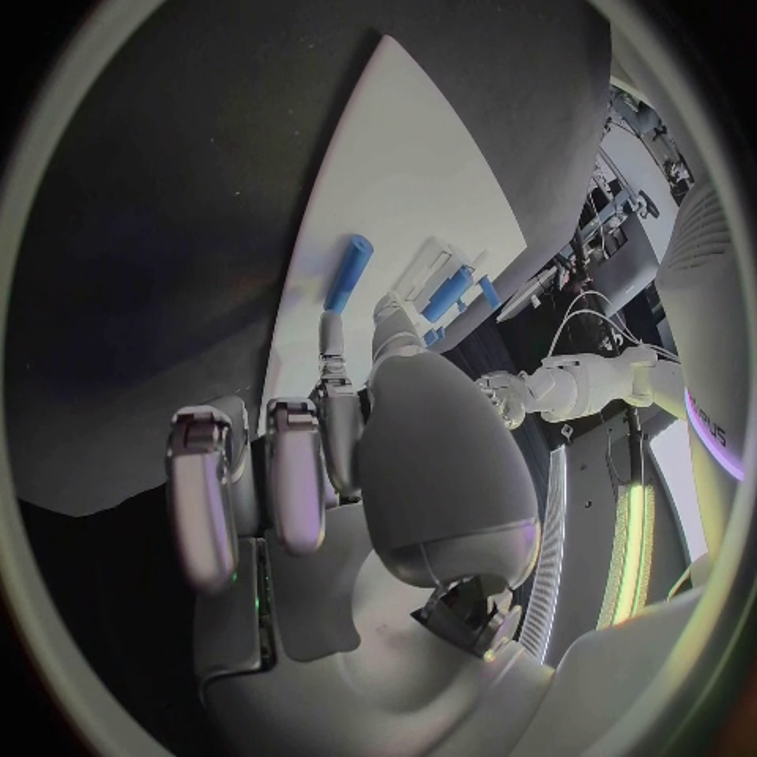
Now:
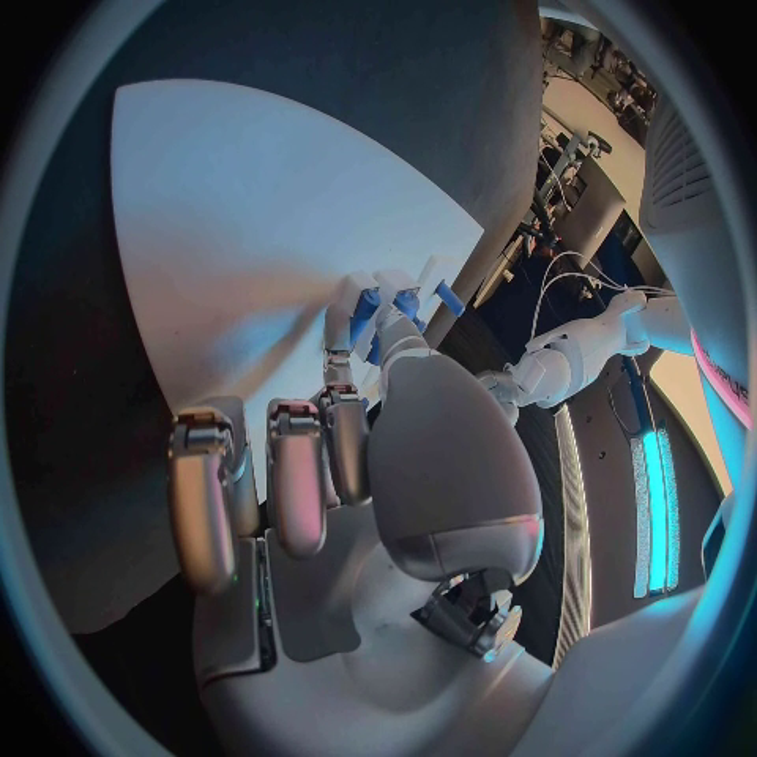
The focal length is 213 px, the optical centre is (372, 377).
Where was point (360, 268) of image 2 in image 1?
[442, 235]
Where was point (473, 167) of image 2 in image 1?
[532, 191]
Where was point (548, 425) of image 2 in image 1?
[543, 460]
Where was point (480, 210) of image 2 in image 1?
[528, 228]
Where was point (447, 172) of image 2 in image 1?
[514, 189]
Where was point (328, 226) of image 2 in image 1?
[438, 194]
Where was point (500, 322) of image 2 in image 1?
[518, 344]
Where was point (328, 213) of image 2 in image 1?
[442, 186]
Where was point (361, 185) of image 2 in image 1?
[465, 177]
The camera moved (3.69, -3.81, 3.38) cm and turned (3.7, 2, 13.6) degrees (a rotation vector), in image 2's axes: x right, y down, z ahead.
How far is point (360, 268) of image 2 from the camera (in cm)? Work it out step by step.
Match in image 1: (442, 235)
Lens distortion: too large to triangulate
Depth by eye ≈ 12.8 cm
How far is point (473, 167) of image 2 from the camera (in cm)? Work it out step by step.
Match in image 1: (532, 191)
Lens distortion: too large to triangulate
Depth by eye ≈ 14.2 cm
